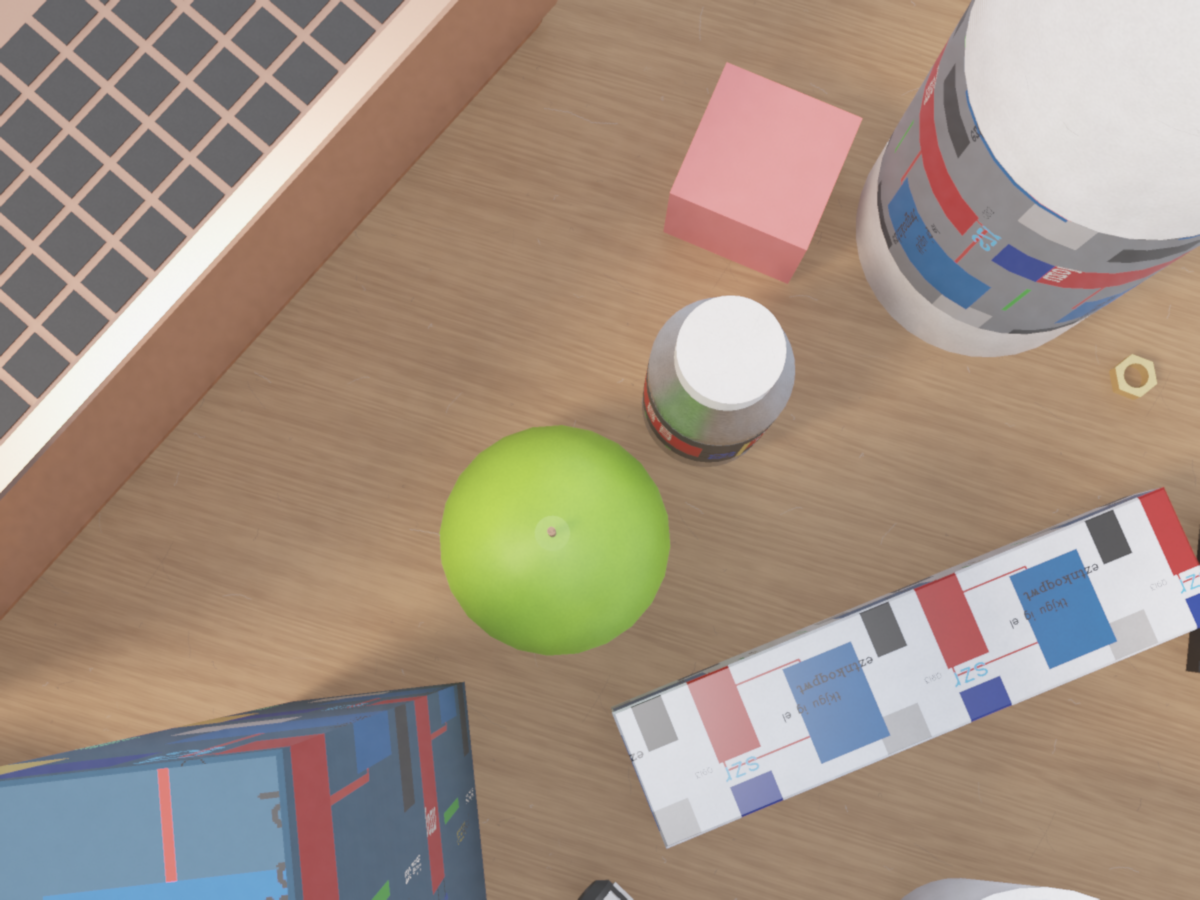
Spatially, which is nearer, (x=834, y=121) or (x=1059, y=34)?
(x=1059, y=34)

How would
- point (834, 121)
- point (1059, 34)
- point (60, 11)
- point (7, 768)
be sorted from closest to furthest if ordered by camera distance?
point (7, 768) → point (1059, 34) → point (834, 121) → point (60, 11)

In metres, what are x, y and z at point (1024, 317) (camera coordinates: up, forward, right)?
(0.040, 0.452, 0.127)

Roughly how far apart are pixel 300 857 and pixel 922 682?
290mm

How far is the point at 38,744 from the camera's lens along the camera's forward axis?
50.0 centimetres

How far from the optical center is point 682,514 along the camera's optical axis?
1.672 feet

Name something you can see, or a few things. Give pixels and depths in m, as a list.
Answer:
- nut [1143,370]: 0.512 m
- box [911,664]: 0.466 m

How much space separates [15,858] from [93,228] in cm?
34.1

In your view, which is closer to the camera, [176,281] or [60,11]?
[176,281]

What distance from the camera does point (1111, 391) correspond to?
515mm

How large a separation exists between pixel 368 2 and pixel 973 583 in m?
0.28

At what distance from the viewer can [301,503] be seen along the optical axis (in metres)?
0.51

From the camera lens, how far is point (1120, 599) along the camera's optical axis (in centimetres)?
46.9

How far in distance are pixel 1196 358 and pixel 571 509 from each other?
0.23m

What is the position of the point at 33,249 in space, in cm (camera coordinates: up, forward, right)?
(6.7, 50.8, -19.0)

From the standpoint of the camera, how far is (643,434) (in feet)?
1.68

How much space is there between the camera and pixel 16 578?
44.8 centimetres

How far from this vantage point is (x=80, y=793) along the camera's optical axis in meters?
0.21
